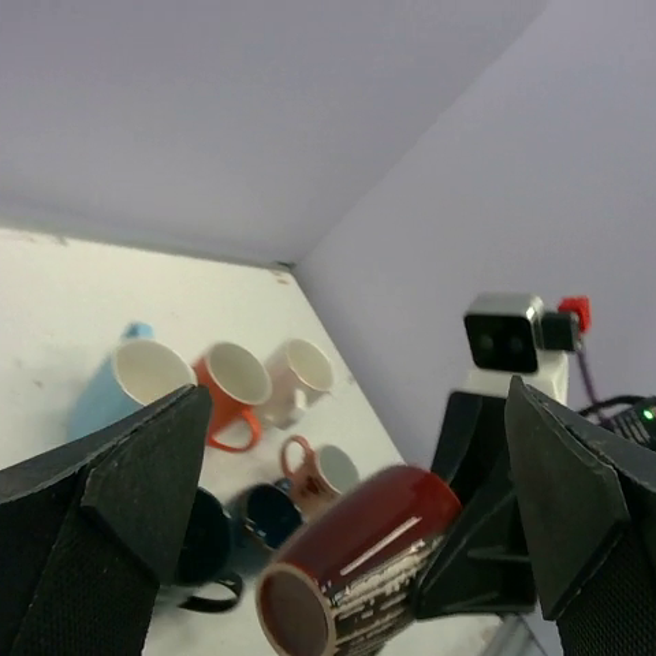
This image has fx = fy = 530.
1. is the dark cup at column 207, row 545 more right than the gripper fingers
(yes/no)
No.
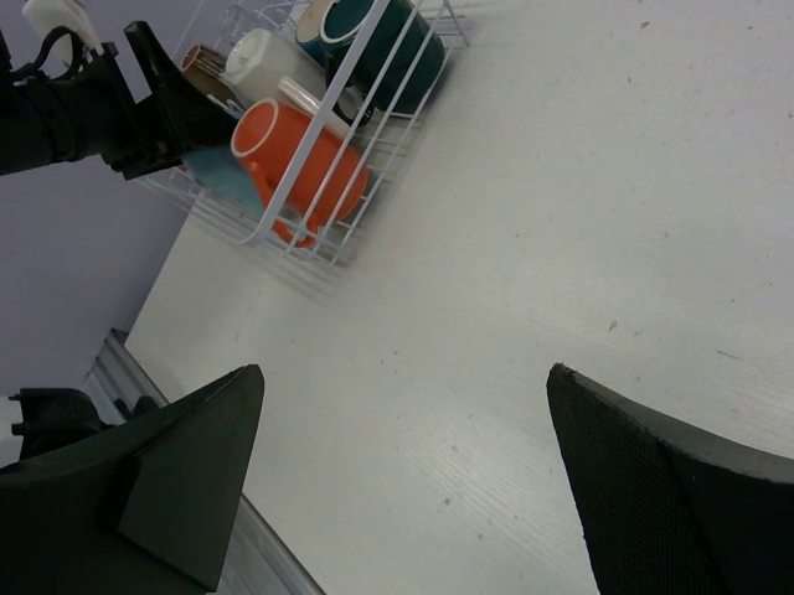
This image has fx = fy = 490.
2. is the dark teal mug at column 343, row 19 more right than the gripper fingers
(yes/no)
No.
